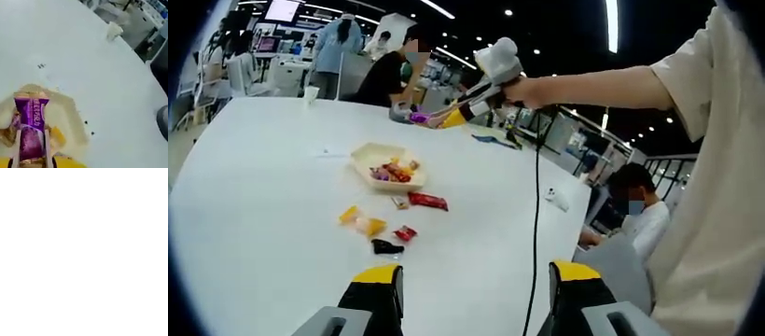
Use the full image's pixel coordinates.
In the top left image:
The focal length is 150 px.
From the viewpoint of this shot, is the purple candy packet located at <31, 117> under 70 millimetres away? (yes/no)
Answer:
no
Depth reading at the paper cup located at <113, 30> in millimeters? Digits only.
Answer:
684
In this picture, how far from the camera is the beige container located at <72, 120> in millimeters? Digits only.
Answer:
348
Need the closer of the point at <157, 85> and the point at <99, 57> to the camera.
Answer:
point at <99, 57>
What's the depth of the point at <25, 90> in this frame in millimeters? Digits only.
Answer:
311
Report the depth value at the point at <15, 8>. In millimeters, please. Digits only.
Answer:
520
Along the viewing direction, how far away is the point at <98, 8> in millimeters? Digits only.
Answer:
1707
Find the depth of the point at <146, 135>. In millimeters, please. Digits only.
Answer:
494
